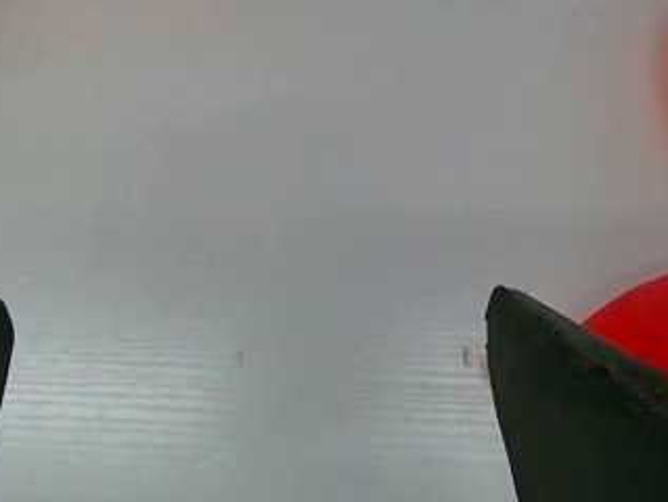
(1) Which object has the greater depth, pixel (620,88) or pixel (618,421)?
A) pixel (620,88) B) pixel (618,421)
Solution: A
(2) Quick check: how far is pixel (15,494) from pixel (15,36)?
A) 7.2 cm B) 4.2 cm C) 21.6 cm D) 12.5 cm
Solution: C
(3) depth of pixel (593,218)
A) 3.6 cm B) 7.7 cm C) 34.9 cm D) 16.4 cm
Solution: C
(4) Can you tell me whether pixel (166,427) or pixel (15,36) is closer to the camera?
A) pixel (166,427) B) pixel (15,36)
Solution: A
